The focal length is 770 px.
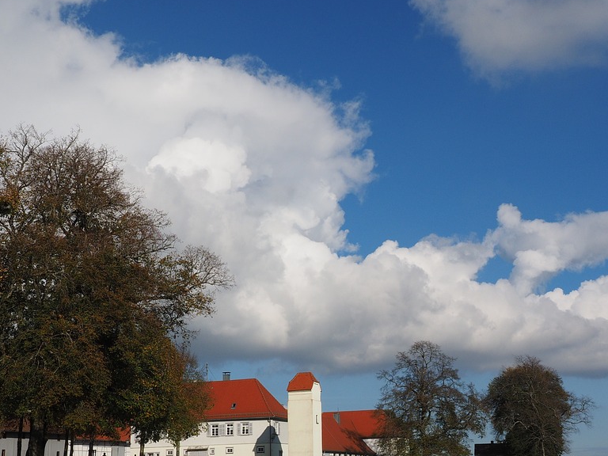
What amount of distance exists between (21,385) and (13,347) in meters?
2.13

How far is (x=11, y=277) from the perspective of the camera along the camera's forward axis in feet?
131

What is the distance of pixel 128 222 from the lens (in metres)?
43.8

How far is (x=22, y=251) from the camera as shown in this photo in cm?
3978

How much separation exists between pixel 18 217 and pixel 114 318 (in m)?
7.48

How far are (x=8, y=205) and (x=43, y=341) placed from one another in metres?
7.37

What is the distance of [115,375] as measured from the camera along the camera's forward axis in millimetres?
42625

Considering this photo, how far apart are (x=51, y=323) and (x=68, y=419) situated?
500 centimetres

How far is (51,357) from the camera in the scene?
39.0m

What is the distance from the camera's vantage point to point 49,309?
132 ft

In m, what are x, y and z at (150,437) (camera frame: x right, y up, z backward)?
(-11.84, -16.23, -59.51)

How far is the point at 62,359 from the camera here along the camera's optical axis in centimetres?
3811

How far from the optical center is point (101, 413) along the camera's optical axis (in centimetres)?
4164

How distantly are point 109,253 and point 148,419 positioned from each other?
10720mm

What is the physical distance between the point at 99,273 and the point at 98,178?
651 cm

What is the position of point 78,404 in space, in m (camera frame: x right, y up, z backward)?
(-11.64, -9.17, -39.93)

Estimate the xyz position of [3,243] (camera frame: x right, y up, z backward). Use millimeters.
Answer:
(-15733, -825, -40740)

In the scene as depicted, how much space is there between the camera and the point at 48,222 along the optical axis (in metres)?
43.2
